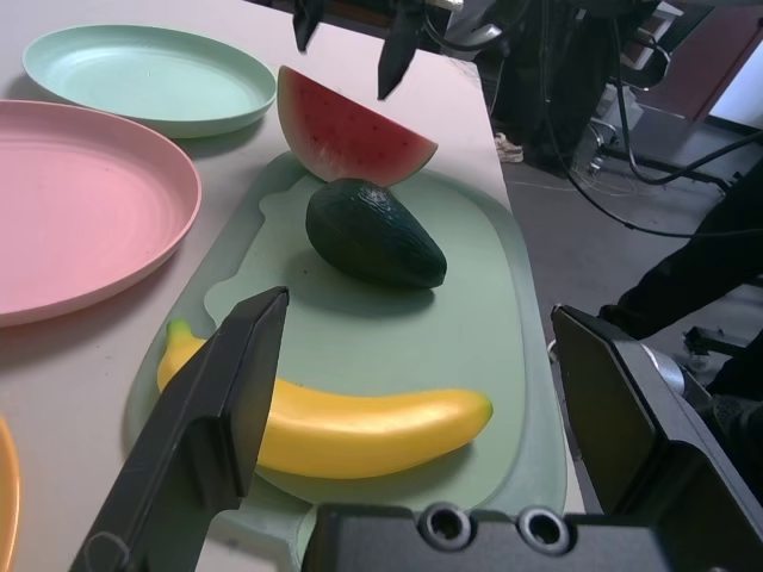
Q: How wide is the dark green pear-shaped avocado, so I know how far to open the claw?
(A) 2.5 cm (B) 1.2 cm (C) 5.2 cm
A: (C) 5.2 cm
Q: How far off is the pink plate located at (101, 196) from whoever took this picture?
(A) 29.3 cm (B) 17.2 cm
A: (A) 29.3 cm
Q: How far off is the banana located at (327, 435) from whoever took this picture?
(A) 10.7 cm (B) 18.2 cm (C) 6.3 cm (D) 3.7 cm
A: (B) 18.2 cm
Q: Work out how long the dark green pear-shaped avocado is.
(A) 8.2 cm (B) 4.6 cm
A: (A) 8.2 cm
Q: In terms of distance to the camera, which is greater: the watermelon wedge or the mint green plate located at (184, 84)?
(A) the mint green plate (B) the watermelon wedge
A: (A) the mint green plate
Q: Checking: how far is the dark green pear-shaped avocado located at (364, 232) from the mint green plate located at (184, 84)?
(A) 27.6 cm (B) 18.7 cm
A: (A) 27.6 cm
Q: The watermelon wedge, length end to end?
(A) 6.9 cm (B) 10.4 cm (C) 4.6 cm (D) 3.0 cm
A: (B) 10.4 cm
